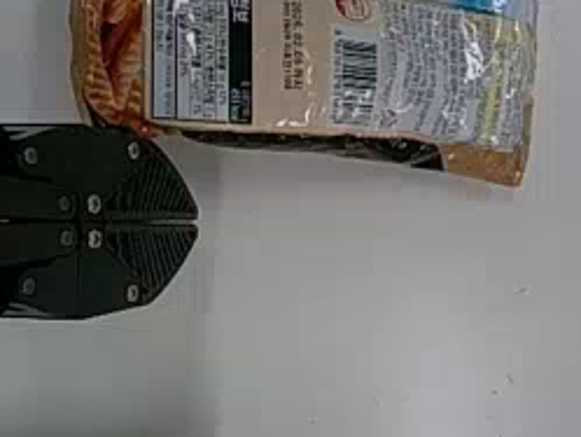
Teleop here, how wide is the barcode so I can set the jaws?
1.8 cm
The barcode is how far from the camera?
20.7 cm
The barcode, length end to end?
3.4 cm
